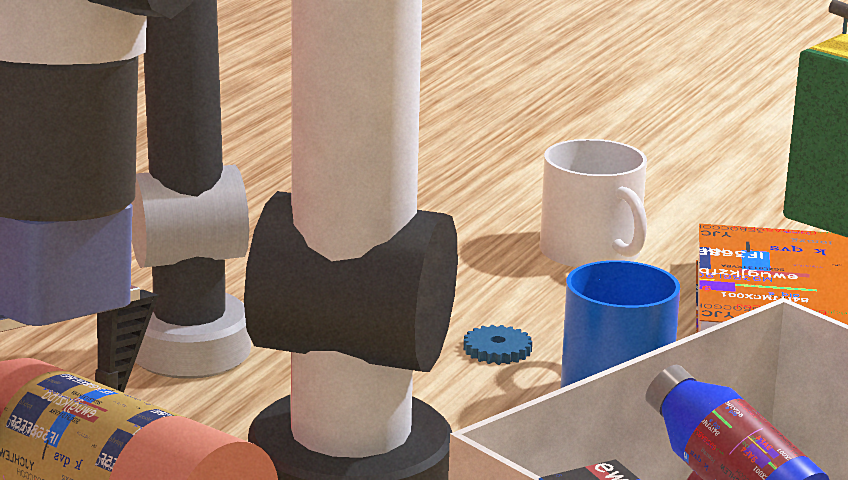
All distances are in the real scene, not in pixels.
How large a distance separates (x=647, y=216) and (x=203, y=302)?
0.47 m

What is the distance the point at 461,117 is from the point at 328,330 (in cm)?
75.9

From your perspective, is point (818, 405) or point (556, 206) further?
point (556, 206)

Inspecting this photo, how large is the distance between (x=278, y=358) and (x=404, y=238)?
0.956ft

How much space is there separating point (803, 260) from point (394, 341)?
0.49 m

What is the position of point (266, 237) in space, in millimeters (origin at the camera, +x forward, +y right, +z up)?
(1413, -99, 2)

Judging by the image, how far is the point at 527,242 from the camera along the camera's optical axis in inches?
73.69

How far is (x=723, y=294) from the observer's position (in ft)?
5.60

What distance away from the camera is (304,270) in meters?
1.40

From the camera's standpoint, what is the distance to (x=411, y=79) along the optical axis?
1.37 m

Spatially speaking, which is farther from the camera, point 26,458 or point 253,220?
point 253,220

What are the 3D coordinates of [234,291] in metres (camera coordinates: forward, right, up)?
(1.767, -0.148, -0.040)

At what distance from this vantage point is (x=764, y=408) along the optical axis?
4.964 feet

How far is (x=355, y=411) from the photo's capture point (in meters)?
1.44

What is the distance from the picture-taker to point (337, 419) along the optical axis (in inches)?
56.84

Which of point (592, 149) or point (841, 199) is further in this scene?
point (592, 149)

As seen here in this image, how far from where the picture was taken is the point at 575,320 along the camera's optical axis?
157.2 centimetres
